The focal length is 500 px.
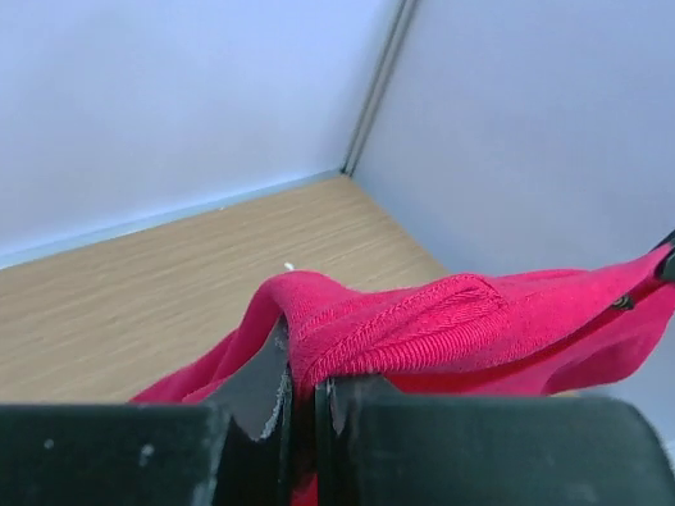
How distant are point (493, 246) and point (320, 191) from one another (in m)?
0.378

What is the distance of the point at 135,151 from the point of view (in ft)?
2.649

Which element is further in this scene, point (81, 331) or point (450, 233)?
point (450, 233)

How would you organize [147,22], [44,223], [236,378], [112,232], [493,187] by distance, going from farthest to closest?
[493,187] > [112,232] > [44,223] > [147,22] > [236,378]

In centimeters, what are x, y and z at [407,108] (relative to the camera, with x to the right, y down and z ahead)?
(14.6, -30.1, 105.5)

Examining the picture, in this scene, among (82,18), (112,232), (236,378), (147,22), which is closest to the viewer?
(236,378)

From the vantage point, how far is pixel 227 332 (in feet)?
2.547

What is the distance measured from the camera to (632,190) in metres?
0.782

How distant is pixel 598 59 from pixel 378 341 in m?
0.820

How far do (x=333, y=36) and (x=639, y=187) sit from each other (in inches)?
22.57

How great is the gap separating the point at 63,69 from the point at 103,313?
34.4 cm

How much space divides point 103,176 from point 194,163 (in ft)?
0.545

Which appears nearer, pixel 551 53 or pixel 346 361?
pixel 346 361

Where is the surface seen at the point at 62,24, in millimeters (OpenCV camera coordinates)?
(-343, -284, 612)

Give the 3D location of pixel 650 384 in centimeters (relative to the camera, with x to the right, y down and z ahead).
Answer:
(52.7, 22.3, 85.6)

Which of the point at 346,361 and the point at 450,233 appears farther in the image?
the point at 450,233

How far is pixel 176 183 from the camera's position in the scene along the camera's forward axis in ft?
2.988

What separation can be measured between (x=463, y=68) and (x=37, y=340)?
0.836m

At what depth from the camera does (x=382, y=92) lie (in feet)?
3.567

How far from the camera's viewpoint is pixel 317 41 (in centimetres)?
90.2

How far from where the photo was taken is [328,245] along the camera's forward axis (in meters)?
0.984

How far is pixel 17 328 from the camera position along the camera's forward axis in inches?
26.83

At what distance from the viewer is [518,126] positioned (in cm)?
88.8
